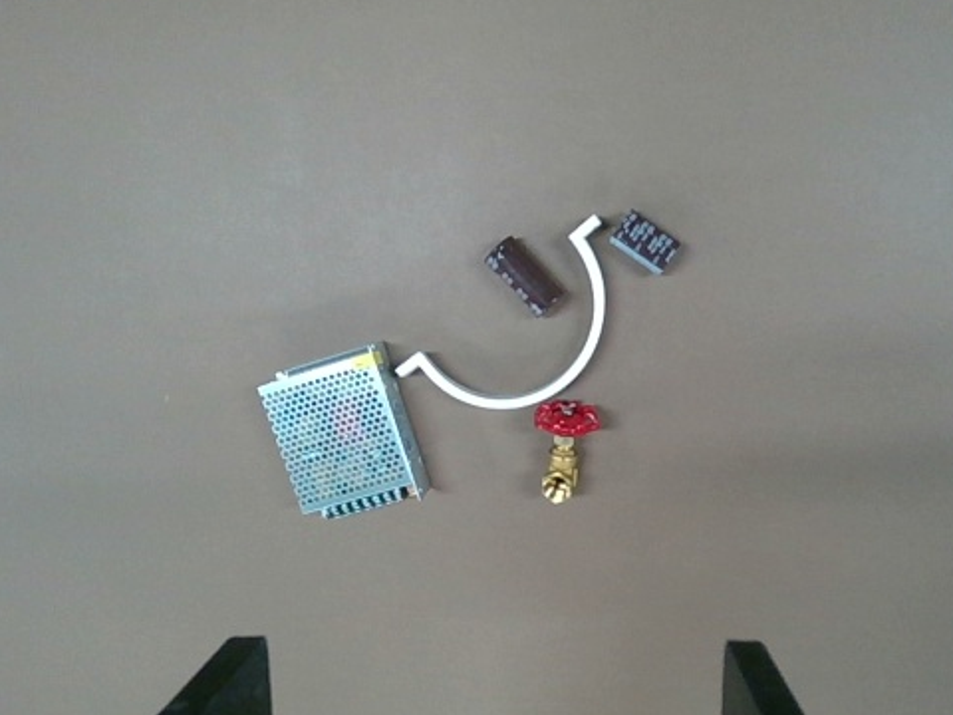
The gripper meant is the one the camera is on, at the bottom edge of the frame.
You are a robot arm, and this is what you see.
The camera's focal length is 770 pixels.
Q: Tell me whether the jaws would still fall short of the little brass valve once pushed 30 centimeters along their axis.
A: yes
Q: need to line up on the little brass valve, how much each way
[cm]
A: right: 2.4 centimeters, then up: 0.4 centimeters
